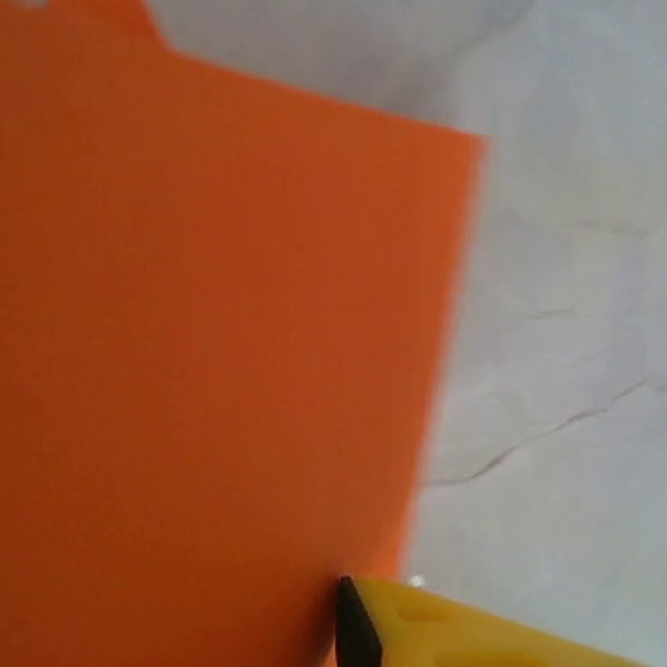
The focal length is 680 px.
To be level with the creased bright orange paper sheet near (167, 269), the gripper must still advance 0.8 cm.
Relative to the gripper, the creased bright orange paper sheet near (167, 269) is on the left.
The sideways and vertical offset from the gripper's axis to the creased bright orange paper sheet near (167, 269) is 1.1 cm to the left and 4.6 cm up.
